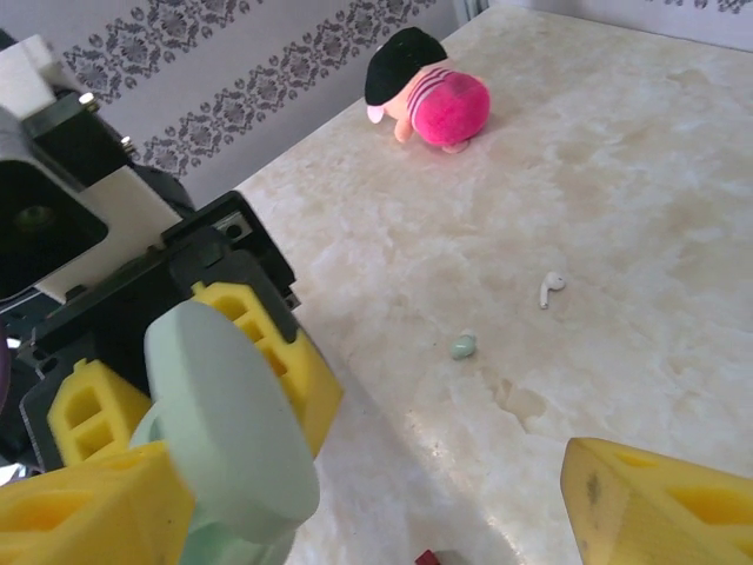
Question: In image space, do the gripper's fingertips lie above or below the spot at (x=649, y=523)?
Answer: In the picture, the gripper's fingertips are above the spot at (x=649, y=523).

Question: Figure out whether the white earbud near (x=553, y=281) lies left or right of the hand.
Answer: My answer: right.

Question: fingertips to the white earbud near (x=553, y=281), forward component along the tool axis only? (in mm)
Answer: 279mm more.

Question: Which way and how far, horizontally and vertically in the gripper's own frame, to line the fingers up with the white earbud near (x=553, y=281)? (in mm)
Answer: The gripper should go 145mm to the right and 96mm down.

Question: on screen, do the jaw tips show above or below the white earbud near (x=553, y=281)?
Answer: In the photo, the jaw tips are below the white earbud near (x=553, y=281).

